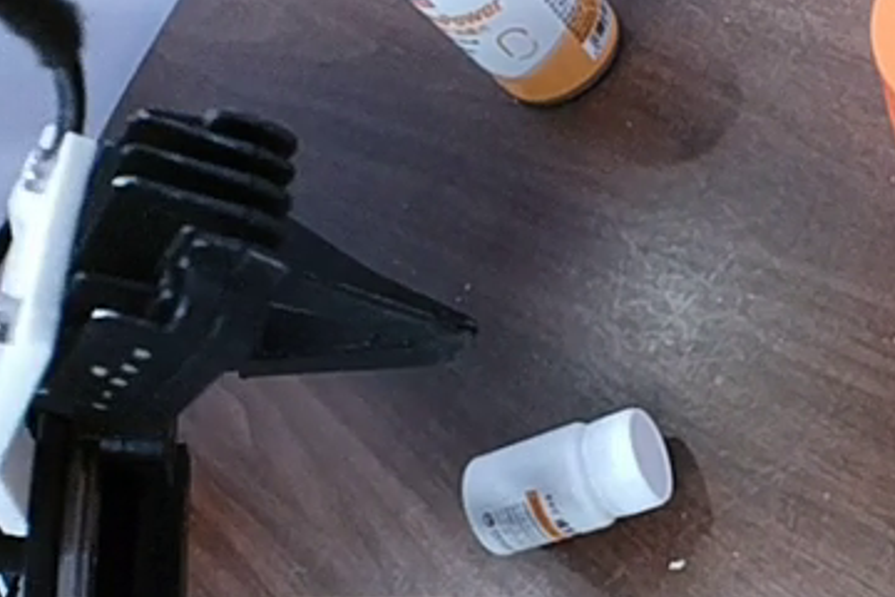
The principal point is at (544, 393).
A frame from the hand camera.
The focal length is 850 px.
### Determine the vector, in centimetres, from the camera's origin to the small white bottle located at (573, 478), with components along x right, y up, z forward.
[0.8, -2.5, 24.0]

